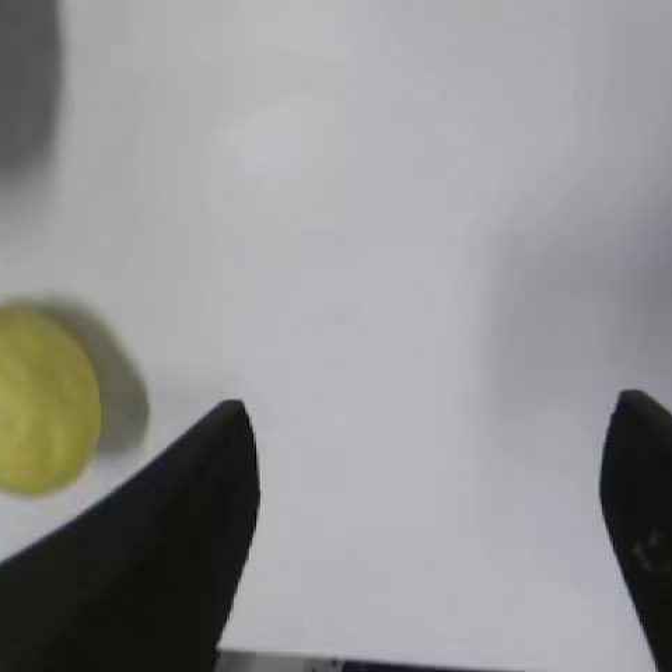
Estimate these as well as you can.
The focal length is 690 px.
<question>Advance the TCP 18 cm along its approach direction: would it remain short of the yellow lemon at <38, 399>? Answer yes or no.</question>
<answer>no</answer>
<question>My fingers vs the yellow lemon at <38, 399>: how far apart, left to right in cm? Positive means left.</question>
<answer>+14.8</answer>
